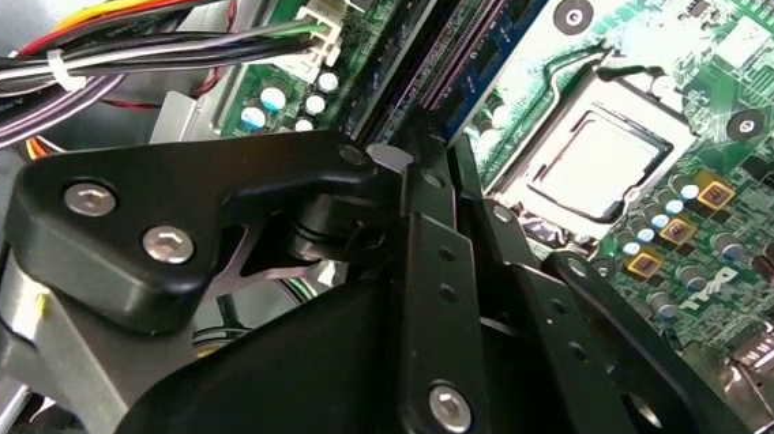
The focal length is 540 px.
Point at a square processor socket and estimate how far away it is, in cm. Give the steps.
Position in the image: (609, 140)
Opposite edges: (542, 218), (651, 94)
Span in pixels = √((651 − 542)² + (218 − 94)²) = 165 px
Real span ≈ 5.5 cm
Distance = focal length × real span ÷ span in pixels = 540 × 5.5 ÷ 165 = 18.0 cm
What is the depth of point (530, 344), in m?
0.089
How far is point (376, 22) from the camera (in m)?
0.163
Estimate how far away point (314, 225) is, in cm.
11.2
